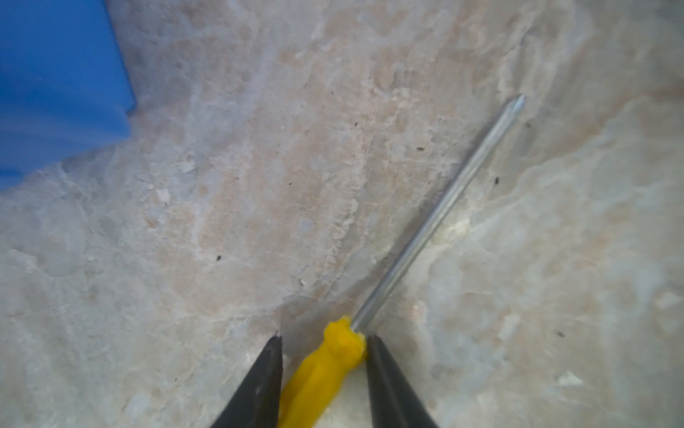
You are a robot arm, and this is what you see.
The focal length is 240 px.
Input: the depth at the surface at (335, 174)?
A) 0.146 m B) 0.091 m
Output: B) 0.091 m
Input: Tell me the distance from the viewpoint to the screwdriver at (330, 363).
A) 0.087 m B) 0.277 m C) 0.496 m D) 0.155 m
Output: A) 0.087 m
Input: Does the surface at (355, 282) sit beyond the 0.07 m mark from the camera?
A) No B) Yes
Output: B) Yes
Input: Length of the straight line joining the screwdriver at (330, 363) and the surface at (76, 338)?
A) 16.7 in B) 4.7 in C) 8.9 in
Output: B) 4.7 in
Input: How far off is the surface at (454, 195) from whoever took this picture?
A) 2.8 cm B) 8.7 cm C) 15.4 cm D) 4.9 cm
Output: B) 8.7 cm
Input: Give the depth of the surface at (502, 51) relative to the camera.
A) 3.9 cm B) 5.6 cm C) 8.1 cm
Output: C) 8.1 cm
